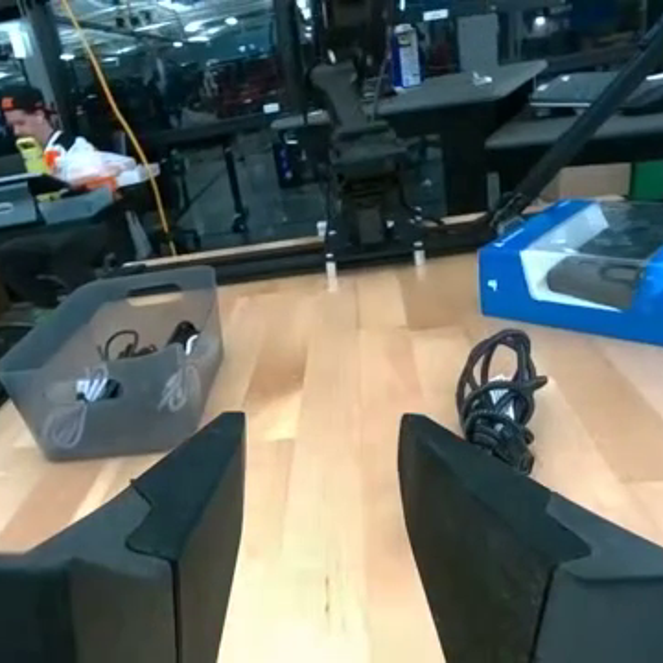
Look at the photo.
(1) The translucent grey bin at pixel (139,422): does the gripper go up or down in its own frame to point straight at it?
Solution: down
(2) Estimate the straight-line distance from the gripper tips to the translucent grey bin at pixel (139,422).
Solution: 13.5in
